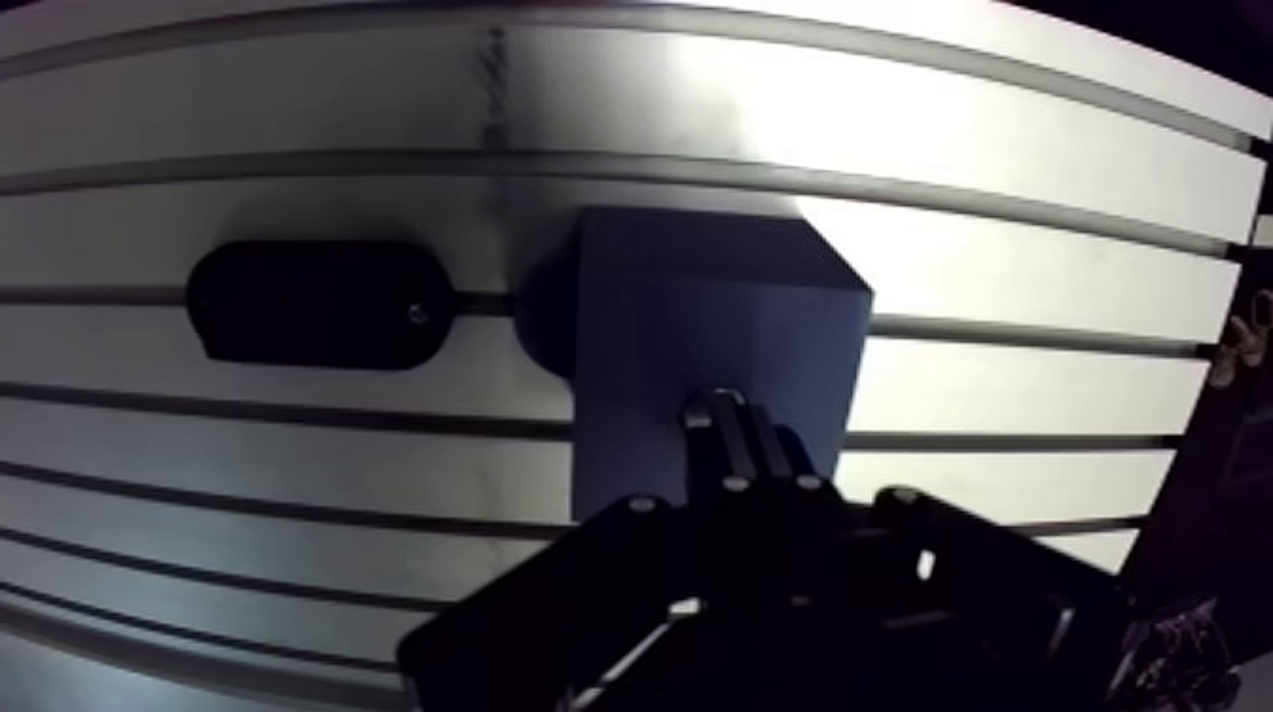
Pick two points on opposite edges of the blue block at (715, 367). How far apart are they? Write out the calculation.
True size ≈ 7.3 cm
Endpoints: (574, 363), (857, 372)
Apparent size = √((857 − 574)² + (372 − 363)²) = 283 px
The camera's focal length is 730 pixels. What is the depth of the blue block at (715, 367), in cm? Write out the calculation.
Distance = focal length × true size ÷ apparent size = 730 × 7.3 ÷ 283 = 18.8 cm
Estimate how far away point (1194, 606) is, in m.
1.605
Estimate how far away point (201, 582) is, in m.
0.316
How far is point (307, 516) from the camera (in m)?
0.296
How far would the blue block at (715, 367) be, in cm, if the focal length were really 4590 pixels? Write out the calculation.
Distance = focal length × true size ÷ apparent size = 4590 × 7.3 ÷ 283 = 118.4 cm
